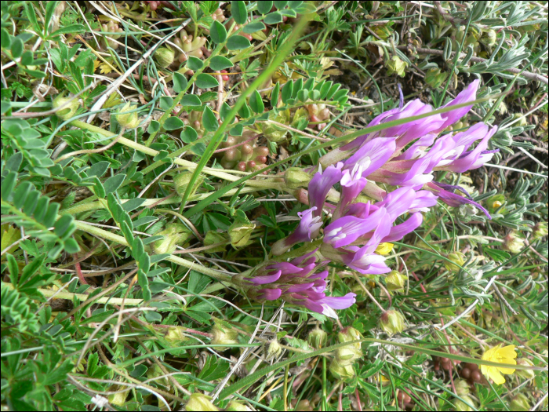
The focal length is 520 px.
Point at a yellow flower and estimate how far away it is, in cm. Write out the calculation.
Position in the image: (499, 359)
Edge pixels: (491, 377), (510, 344)
Size in pixels = sqrt((510 - 491)^2 + (377 - 344)^2) = 38 px
Actual size ≈ 1.3 cm
Distance from the camera = focal length * actual size / size in pixels = 520 * 1.3 / 38 = 17.8 cm
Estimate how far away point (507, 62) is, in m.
0.18
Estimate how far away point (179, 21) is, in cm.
15.6
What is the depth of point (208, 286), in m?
0.14
